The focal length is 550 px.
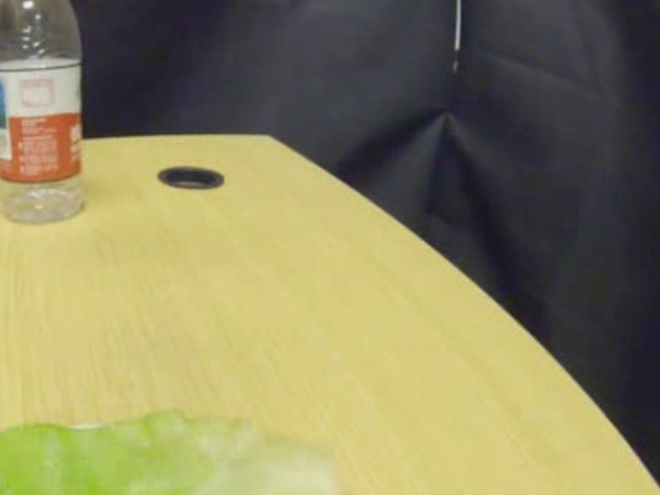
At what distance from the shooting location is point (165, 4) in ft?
2.08

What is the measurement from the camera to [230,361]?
24.1 centimetres

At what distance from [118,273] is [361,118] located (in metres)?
0.60

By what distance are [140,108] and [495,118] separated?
0.50m

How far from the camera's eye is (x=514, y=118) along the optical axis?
74.5cm

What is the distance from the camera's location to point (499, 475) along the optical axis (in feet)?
0.70

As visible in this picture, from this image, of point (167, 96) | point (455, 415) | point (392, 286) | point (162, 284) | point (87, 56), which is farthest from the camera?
point (167, 96)

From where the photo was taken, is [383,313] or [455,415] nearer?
[455,415]

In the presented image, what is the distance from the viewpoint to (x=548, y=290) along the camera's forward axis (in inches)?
28.97

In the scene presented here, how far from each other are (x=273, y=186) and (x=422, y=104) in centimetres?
45.2

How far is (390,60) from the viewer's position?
779mm

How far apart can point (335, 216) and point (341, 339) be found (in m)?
0.18

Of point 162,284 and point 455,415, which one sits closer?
point 455,415

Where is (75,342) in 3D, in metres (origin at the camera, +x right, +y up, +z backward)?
(-0.117, -0.049, -0.229)

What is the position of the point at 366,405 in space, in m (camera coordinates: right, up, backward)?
(0.018, -0.077, -0.235)

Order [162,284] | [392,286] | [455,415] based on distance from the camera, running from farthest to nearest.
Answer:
[392,286] → [162,284] → [455,415]

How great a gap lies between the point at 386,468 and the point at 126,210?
0.921ft

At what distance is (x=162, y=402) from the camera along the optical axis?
0.675 ft

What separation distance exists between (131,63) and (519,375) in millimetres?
601

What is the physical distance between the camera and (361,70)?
775 millimetres

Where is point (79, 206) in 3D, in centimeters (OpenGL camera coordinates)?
(-17.4, 3.9, -36.5)

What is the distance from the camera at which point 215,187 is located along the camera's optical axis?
17.72 inches

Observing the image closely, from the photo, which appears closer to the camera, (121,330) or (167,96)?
(121,330)
